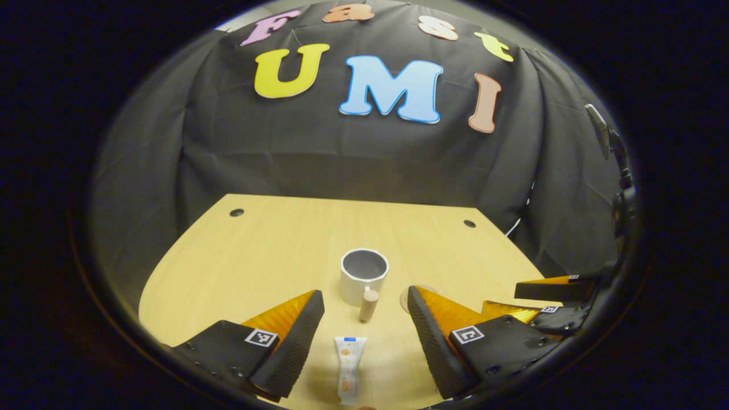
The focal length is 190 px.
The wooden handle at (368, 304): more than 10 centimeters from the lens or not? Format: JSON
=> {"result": true}
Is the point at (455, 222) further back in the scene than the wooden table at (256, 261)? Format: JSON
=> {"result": true}
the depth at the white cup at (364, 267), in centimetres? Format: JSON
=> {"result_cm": 32.4}
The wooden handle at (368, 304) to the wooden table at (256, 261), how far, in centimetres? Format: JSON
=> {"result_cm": 29.2}
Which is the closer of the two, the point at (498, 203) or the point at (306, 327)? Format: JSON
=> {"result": "point at (306, 327)"}
